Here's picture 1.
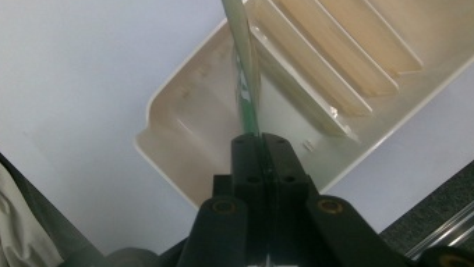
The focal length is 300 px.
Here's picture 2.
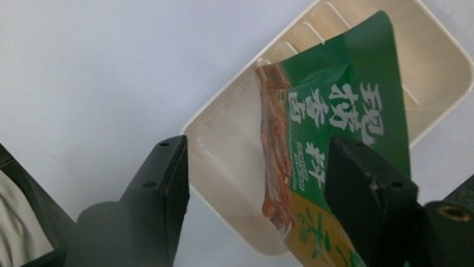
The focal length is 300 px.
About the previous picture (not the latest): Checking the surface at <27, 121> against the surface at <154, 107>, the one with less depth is the surface at <154, 107>.
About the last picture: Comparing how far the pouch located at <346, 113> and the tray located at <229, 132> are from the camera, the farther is the tray.
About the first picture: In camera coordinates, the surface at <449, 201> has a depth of 1.01 m.
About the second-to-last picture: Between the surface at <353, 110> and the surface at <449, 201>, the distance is 0.99 m.
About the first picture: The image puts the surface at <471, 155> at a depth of 0.30 m.
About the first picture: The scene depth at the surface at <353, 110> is 0.27 m.
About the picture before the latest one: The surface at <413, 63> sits 0.24 m from the camera.
